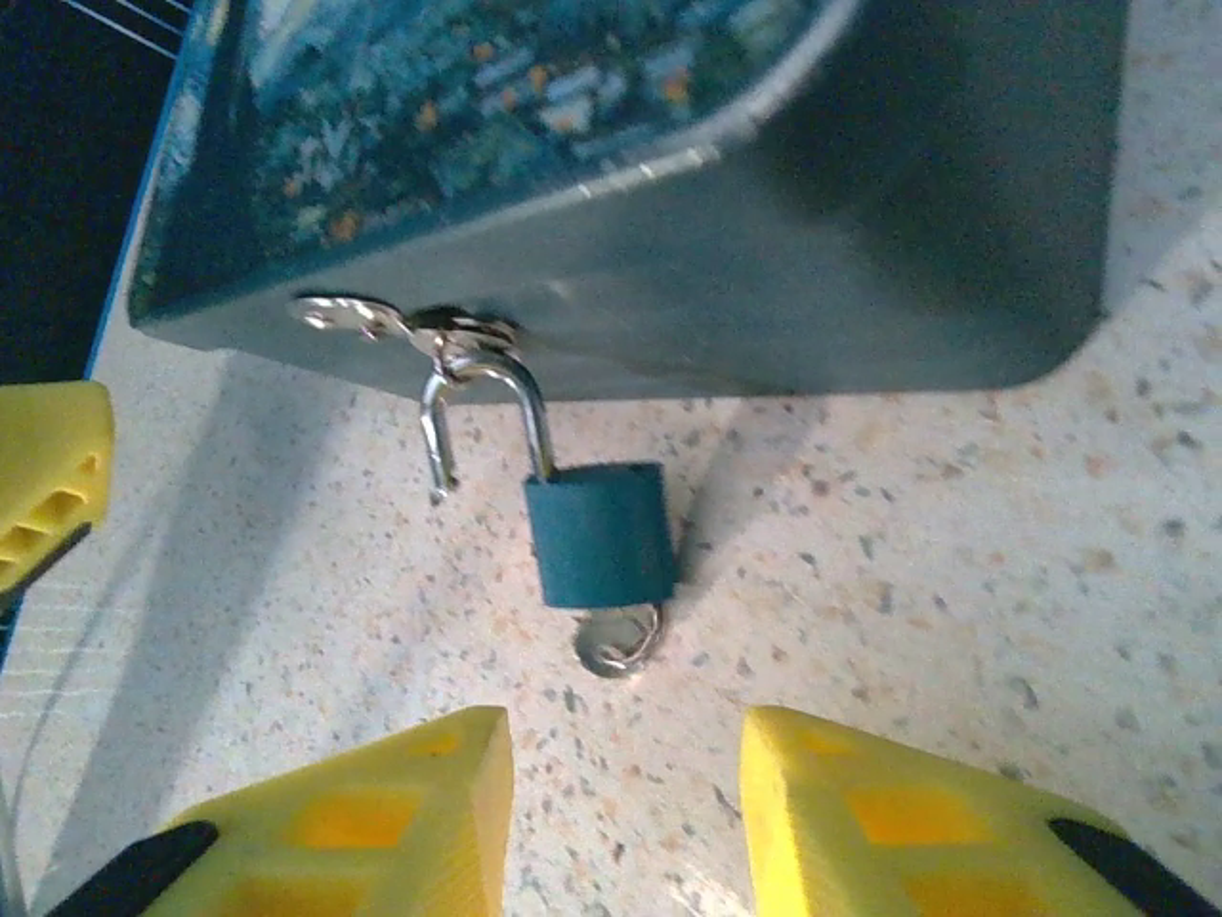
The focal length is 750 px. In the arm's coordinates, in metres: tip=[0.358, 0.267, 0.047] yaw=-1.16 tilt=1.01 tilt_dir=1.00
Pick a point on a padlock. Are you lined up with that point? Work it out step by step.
Padlock: pixel (602, 541)
Where the gripper would land, going straight down: (778, 736)
Gap right in the image ~ -0.019 m
Gap up in the image ~ 0.031 m
Image right, in the arm's axes = (cos(yaw), sin(yaw)) = (cos(-1.16), sin(-1.16)) = (0.399, -0.917)
Image up, in the arm's axes = (-sin(yaw), cos(yaw)) = (0.917, 0.399)
Move = gap right * image right + gap up * image up = -0.019 * (0.399, -0.917) + 0.031 * (0.917, 0.399) = (0.021, 0.030) m
Goal = tip + move = (0.358, 0.267) + (0.021, 0.030) = (0.379, 0.297) m
Distance to move = sqrt(0.021**2 + 0.030**2) = 0.037 m
Lined up (within 0.02 m)? 0.037 >= 0.02, so no
